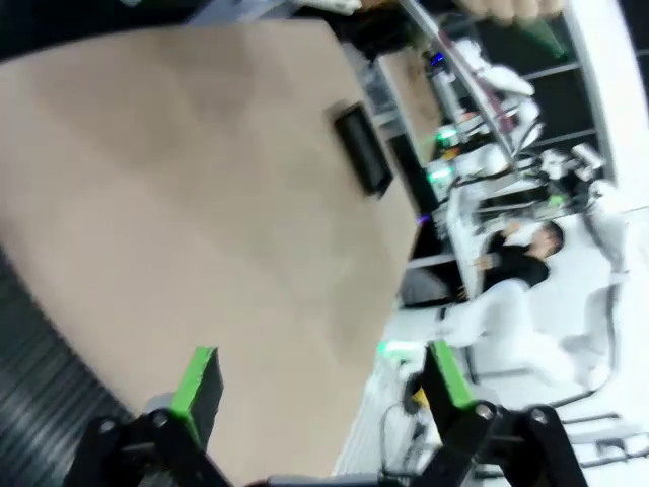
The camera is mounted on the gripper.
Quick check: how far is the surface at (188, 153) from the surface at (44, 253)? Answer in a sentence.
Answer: A straight line from the surface at (188, 153) to the surface at (44, 253) would be 18.9 centimeters long.
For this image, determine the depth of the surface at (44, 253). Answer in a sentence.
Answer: The surface at (44, 253) has a depth from the camera of 22.0 centimeters.
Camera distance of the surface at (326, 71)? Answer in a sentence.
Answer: From where the picture was taken, the surface at (326, 71) is about 71.3 centimeters away.
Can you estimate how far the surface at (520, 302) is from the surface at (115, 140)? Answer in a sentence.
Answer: In the real scene, the surface at (115, 140) and the surface at (520, 302) are separated by 93.6 centimeters, point to point.
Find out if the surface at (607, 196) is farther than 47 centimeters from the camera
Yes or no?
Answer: yes
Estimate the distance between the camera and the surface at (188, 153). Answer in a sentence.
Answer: Seen from the camera, the surface at (188, 153) lies at a depth of 36.3 centimeters.
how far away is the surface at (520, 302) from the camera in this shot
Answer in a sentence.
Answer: The camera's distance to the surface at (520, 302) comes out to 85.8 centimeters.
